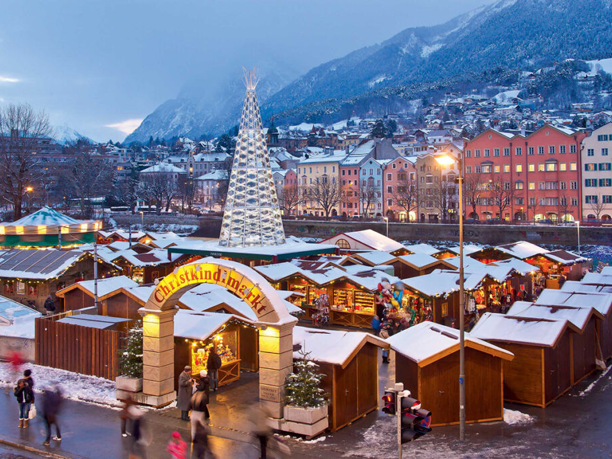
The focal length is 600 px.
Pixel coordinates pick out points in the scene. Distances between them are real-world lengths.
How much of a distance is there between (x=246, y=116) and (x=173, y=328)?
76.9ft

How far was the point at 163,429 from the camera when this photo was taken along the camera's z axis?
1268 centimetres

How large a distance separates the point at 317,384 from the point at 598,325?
10.3 meters

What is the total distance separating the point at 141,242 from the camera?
49.0 meters

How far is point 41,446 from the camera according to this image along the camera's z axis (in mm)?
11739

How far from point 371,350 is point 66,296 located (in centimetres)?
1457

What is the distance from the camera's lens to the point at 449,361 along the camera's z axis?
13.2 meters

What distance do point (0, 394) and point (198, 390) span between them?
6587mm

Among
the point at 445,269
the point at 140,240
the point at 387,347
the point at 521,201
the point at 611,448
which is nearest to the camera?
the point at 611,448

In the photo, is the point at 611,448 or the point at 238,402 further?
the point at 238,402

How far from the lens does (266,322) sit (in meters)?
12.5

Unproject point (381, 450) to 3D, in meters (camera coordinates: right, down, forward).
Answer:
(1.44, 4.21, 11.50)

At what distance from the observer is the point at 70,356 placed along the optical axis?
1704 centimetres

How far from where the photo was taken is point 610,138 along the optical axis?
225ft

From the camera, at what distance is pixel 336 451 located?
37.6 ft

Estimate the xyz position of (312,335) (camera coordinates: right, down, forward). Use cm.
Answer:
(14, 253, 1440)

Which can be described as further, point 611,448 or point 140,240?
point 140,240

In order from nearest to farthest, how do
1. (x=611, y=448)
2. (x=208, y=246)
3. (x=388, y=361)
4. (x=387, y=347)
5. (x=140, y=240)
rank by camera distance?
(x=611, y=448) → (x=387, y=347) → (x=388, y=361) → (x=208, y=246) → (x=140, y=240)

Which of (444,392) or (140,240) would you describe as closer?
(444,392)

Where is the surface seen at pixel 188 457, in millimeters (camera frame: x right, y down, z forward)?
(-2166, 4207, 11082)

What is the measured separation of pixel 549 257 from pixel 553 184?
128 feet

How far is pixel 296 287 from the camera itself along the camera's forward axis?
28.4 m

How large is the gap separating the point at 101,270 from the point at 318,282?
13.4m
